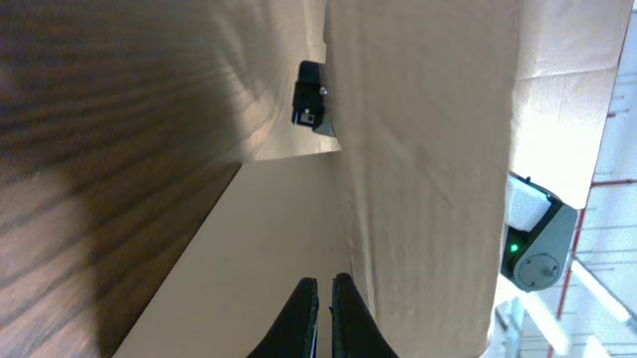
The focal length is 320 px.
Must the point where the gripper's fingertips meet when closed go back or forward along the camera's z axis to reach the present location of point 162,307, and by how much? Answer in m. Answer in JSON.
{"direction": "forward", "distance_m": 0.053}

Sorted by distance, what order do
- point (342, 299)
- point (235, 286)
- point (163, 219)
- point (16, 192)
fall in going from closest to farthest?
1. point (342, 299)
2. point (16, 192)
3. point (235, 286)
4. point (163, 219)

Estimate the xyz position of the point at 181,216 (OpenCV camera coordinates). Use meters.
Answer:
(-0.082, 0.022, 0.191)

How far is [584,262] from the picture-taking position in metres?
3.43

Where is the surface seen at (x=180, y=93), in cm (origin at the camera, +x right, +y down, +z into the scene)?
(-8.8, -5.4, 20.2)

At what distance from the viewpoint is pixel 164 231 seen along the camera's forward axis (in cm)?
17.3

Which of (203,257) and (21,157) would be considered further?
(203,257)

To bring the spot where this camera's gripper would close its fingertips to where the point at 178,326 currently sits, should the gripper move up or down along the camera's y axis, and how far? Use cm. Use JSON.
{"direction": "down", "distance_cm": 2.9}

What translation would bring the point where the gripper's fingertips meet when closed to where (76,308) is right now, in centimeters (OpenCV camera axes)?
(-8.7, 1.3, 2.0)

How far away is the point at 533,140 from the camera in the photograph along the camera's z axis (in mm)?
906

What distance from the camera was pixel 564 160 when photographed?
919 millimetres

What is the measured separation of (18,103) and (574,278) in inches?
174.63

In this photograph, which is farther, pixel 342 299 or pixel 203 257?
pixel 203 257

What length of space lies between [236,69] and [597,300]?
4509mm

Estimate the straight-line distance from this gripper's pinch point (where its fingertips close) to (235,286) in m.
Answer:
0.07

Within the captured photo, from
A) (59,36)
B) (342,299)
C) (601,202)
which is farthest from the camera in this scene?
(601,202)

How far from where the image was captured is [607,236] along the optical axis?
10.842 ft

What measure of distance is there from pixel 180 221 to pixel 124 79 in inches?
3.22

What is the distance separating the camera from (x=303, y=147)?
2.203 feet

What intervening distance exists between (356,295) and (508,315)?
5.05 meters

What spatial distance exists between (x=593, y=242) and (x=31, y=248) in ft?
14.55

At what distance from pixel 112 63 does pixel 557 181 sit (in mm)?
1129

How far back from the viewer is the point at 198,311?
142mm

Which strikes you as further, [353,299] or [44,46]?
[44,46]

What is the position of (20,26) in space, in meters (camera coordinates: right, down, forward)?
(-0.098, -0.050, 0.105)

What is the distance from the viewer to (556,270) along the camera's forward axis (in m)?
0.41

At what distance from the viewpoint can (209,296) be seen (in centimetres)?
14.9
